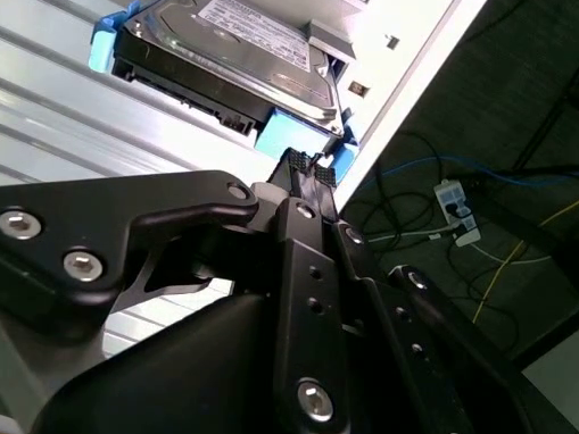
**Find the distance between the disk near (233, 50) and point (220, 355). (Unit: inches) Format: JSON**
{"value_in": 6.3}

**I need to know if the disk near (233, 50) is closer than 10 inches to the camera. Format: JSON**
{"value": true}

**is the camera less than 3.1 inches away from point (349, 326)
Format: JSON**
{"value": false}

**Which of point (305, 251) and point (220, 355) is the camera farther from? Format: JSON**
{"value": "point (305, 251)"}

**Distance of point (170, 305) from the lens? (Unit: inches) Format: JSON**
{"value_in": 18.4}

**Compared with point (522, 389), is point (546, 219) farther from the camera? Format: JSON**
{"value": true}

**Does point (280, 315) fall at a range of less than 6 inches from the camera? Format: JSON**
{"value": true}

